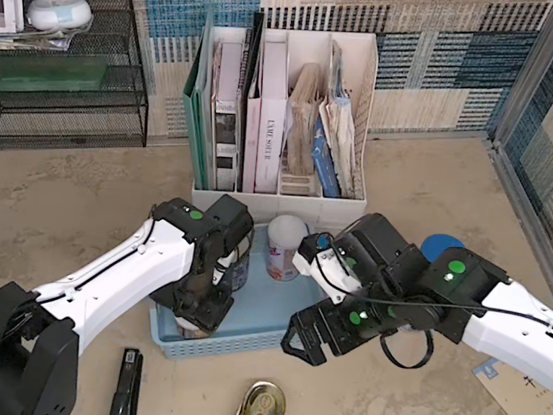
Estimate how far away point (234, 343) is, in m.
0.88
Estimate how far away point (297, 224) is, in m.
0.95
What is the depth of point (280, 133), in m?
0.98
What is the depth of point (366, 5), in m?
1.03
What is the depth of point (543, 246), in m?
1.10
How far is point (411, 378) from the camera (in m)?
0.90
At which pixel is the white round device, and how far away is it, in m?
(54, 12), 0.869 m
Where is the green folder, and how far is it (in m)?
(198, 94), 0.867 m
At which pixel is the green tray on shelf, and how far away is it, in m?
(50, 74), 1.041 m
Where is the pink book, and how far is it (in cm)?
(266, 132), 97.7 cm
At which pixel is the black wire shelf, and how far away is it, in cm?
(72, 74), 104.8 cm
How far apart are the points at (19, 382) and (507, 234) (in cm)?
95.9
